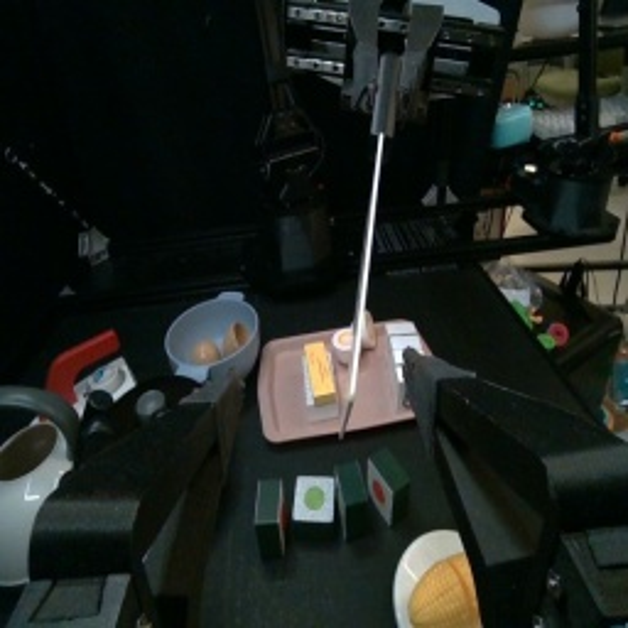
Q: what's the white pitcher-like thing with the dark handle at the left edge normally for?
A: It's normally used for holding and pouring liquid.
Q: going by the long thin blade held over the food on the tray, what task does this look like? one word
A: cutting
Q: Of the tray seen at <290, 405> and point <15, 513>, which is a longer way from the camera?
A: The tray seen at <290, 405> is further away.
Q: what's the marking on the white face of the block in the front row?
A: a green dot
